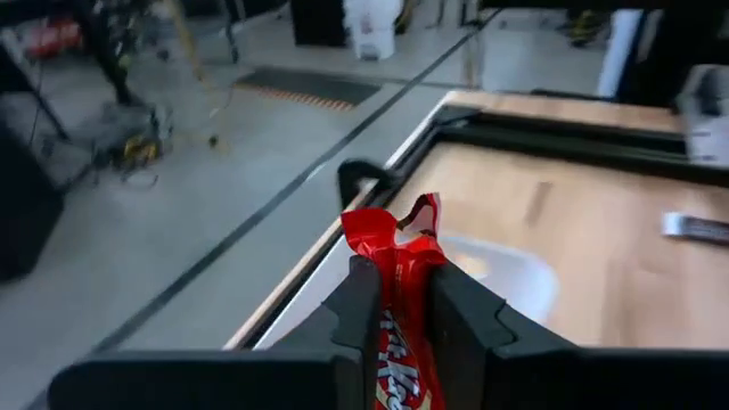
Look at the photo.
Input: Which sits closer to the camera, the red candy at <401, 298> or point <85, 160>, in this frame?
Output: The red candy at <401, 298>
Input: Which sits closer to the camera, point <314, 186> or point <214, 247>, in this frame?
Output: Point <214, 247>
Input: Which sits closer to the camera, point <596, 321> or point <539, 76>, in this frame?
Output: Point <596, 321>
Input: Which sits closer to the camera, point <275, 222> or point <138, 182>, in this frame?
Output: Point <275, 222>
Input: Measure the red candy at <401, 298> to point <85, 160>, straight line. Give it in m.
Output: 3.27 m
